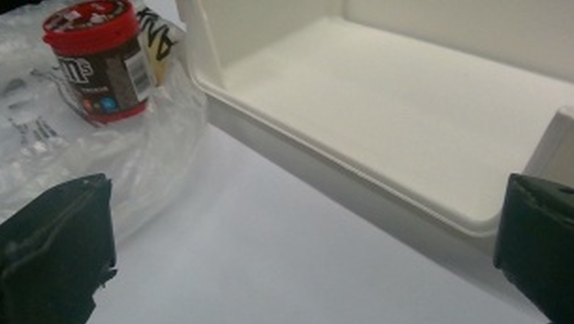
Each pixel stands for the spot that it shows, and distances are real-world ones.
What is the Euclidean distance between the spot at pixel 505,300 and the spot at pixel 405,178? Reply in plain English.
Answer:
A string stretched from the spot at pixel 505,300 to the spot at pixel 405,178 would measure 8.3 cm.
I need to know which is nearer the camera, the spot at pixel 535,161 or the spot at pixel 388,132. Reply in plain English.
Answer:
Of the spot at pixel 535,161 and the spot at pixel 388,132, the camera is closer to the spot at pixel 535,161.
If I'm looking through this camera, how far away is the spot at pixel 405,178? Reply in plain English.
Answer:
Measured from the camera, the spot at pixel 405,178 is 24.5 cm away.
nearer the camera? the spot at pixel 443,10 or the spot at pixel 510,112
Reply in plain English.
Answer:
Checking the spot at pixel 443,10 against the spot at pixel 510,112, the one with less depth is the spot at pixel 510,112.
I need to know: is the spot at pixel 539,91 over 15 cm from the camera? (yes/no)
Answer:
Yes.
